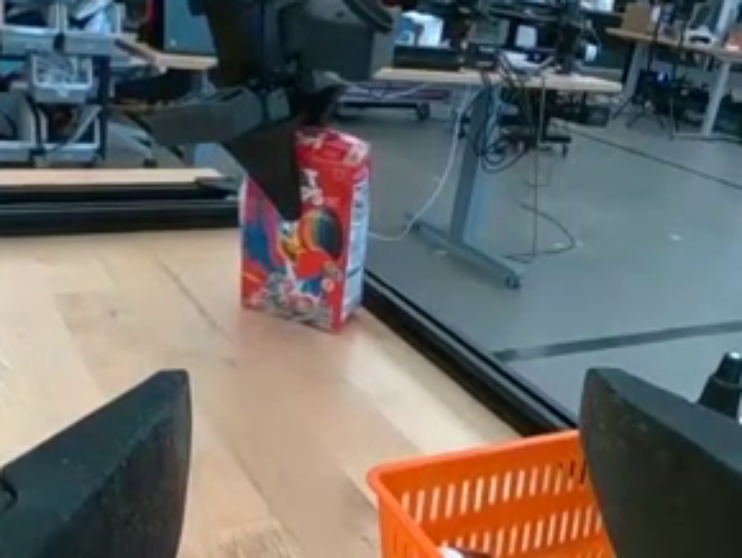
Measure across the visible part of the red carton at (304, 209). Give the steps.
Real size: about 12.6 cm
Opposite edges: (300, 320), (307, 131)
Apparent size = sqrt((307 - 300)^2 + (320 - 131)^2) = 189 px
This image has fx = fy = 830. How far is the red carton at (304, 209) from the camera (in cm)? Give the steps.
Distance = focal length * real size / apparent size = 830 * 12.6 / 189 = 55.3 cm
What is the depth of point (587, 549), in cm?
35.9
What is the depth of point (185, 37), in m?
2.218
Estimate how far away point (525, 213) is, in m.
3.976
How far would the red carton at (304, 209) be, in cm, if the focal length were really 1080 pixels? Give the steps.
Distance = focal length * real size / apparent size = 1080 * 12.6 / 189 = 72.0 cm
